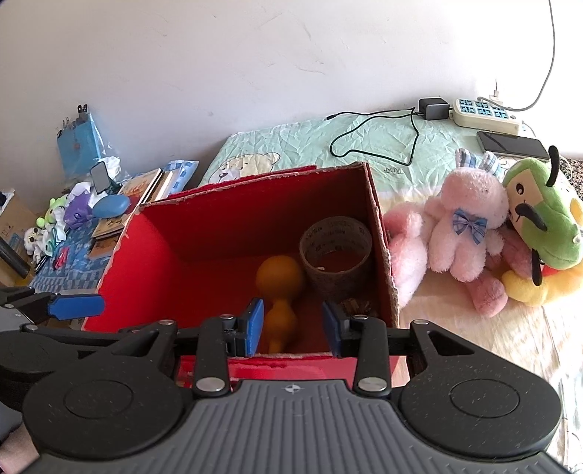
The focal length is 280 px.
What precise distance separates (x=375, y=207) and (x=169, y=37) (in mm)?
679

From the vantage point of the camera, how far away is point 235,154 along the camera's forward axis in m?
0.639

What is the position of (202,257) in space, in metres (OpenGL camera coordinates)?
(-0.139, -0.031, -0.415)

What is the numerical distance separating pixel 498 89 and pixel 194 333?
76.5cm

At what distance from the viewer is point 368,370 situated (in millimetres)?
62

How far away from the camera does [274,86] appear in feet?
1.999

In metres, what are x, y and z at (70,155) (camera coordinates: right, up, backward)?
(-0.798, 0.292, -0.724)

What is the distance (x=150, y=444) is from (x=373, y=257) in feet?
0.925

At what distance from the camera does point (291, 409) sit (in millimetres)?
48

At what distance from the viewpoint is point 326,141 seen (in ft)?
1.881

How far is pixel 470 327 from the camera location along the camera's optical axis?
253 mm

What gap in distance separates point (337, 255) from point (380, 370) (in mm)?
309

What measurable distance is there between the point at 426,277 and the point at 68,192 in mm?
1240

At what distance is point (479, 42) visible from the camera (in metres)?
0.409

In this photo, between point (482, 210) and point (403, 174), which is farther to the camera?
point (403, 174)

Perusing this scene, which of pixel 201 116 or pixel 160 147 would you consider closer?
pixel 201 116

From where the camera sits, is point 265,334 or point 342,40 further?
point 342,40

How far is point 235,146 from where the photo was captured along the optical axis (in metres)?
0.667

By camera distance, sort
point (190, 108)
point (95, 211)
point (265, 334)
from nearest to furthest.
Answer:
point (265, 334) < point (95, 211) < point (190, 108)

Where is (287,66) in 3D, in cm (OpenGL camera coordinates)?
(-1.0, 40.3, -56.7)

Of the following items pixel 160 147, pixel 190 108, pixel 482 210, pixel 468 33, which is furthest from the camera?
pixel 160 147

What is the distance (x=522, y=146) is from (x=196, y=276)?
27.10 inches

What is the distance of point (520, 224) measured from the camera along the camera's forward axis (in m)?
0.211
